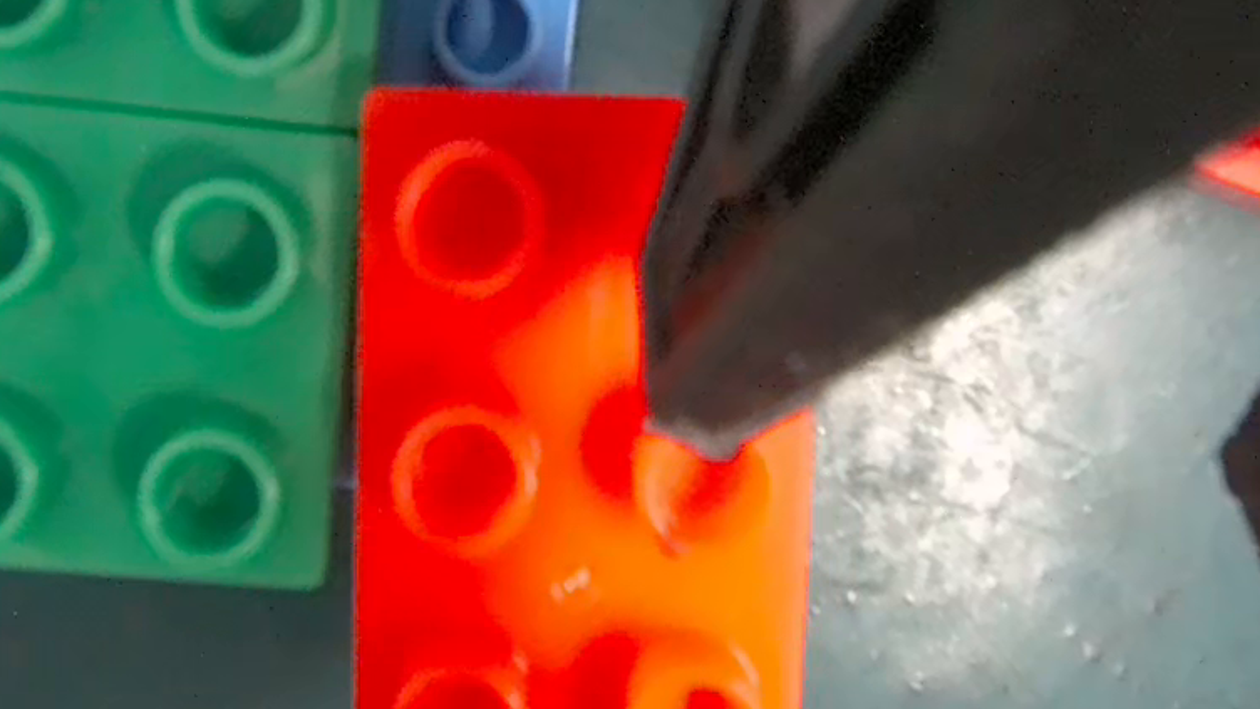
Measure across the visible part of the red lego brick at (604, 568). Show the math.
Physical span ≈ 3.0 cm
Endpoints: (357, 565), (804, 571)
Apparent span = √((804 - 357)² + (571 - 565)²) = 447 px
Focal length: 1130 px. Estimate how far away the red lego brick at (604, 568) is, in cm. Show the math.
Depth = focal length × physical span / apparent span = 1130 × 3.0 / 447 = 7.6 cm
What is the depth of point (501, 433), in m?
0.073
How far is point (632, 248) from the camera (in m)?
0.074
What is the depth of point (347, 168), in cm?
8.2
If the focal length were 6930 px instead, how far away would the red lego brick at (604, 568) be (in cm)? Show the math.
Depth = focal length × physical span / apparent span = 6930 × 3.0 / 447 = 46.5 cm
